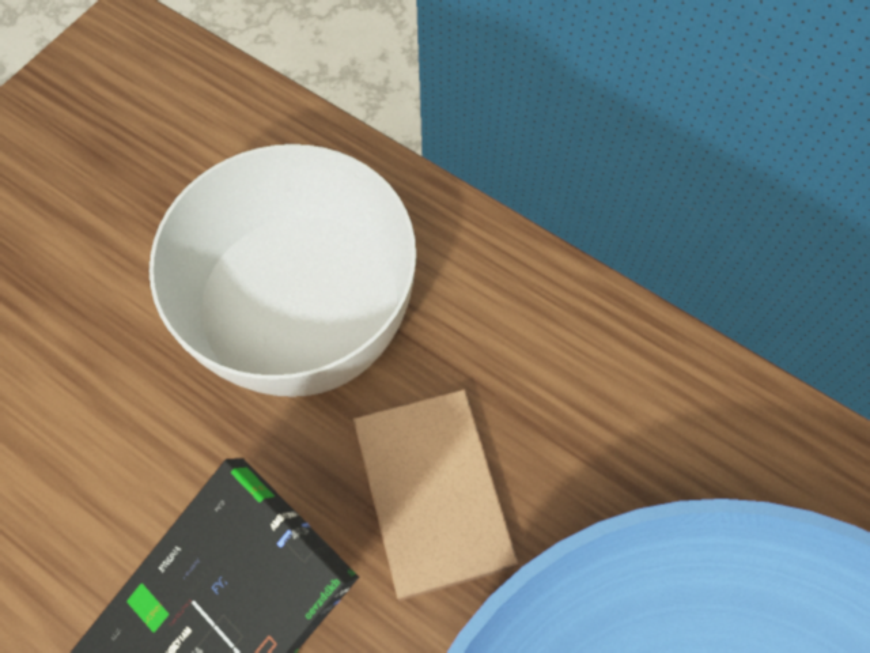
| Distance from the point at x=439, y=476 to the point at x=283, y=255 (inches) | 6 |
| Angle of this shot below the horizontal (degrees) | 66 |
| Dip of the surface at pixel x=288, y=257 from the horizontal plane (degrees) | 0 |
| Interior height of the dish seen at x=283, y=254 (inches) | 2 |
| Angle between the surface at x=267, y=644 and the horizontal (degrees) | 23 |
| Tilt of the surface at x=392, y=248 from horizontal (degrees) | 75 |
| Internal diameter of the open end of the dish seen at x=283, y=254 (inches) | 5 |
